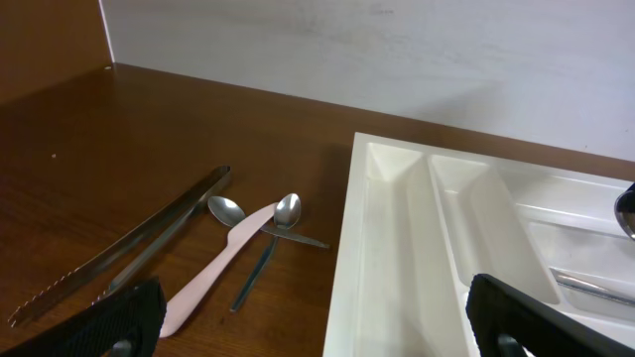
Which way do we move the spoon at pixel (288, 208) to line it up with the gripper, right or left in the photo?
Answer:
right
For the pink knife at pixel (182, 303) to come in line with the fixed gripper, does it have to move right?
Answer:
yes
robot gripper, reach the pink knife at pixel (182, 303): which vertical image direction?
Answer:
down
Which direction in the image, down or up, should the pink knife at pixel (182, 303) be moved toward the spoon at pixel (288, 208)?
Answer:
up
